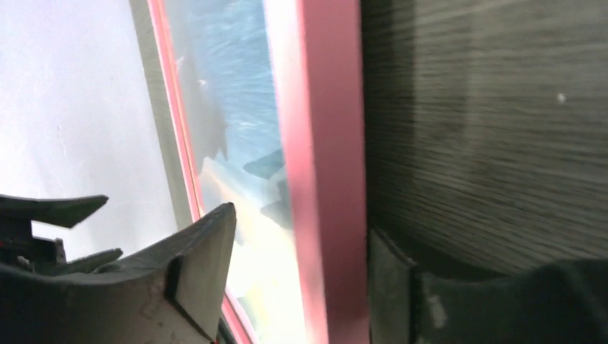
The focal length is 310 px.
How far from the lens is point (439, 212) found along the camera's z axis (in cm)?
11.5

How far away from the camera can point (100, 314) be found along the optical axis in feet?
0.172

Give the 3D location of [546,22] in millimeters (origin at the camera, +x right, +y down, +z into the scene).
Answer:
(61, -38, 76)

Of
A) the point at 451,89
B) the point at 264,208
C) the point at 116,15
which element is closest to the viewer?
the point at 451,89

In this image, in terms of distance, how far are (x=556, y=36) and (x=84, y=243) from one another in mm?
844

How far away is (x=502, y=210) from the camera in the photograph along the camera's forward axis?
0.095 meters

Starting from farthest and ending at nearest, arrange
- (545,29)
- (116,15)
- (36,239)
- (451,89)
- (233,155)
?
(116,15) → (36,239) → (233,155) → (451,89) → (545,29)

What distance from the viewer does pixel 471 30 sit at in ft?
0.298

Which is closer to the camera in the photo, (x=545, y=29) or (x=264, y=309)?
(x=545, y=29)

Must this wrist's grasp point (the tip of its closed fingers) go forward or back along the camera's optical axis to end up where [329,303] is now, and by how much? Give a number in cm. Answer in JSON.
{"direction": "back", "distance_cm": 3.3}

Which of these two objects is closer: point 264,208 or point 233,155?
point 264,208

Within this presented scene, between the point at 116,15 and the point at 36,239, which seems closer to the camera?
the point at 36,239

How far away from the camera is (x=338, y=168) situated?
0.107m

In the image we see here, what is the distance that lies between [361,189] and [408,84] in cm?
4.2

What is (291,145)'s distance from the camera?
0.113m

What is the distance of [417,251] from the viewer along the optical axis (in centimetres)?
8.9

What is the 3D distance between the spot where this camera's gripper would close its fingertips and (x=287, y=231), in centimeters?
4.4

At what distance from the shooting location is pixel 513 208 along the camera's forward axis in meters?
0.092

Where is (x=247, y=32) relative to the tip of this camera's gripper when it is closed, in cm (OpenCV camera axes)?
(-3.1, -10.8, 4.5)

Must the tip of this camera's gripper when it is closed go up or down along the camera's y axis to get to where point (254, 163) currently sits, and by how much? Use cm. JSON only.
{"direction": "up", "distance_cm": 2.6}

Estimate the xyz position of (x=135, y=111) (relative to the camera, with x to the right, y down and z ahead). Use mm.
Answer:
(-359, -141, 674)

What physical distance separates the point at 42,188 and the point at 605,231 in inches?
31.83

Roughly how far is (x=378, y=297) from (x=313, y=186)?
0.045 meters

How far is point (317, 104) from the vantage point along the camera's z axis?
0.324ft

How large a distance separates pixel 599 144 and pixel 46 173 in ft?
2.619

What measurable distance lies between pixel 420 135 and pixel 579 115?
4.6 centimetres

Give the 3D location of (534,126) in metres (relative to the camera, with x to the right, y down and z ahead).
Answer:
(0.063, -0.013, 0.083)
